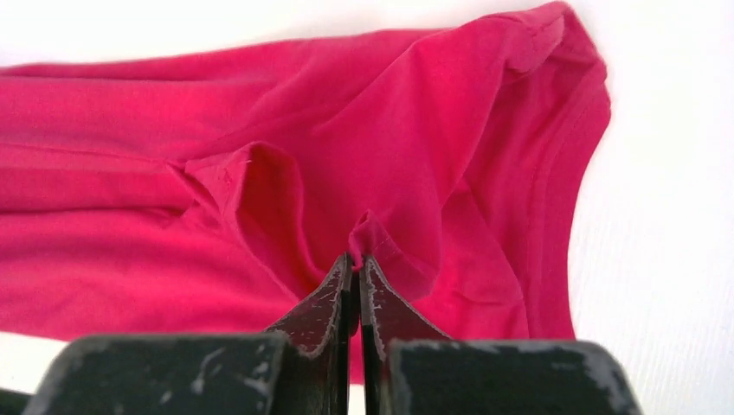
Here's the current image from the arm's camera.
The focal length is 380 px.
| the spot at pixel (x=160, y=124) vs the spot at pixel (x=461, y=43) nearer camera | the spot at pixel (x=461, y=43) |
| lens-to-spot at pixel (x=657, y=306) distance | 216mm |
| the spot at pixel (x=304, y=232) observed depth | 215mm |
| distance from camera to the spot at pixel (x=576, y=127) | 209mm |
| depth of the spot at pixel (x=631, y=114) | 207mm |
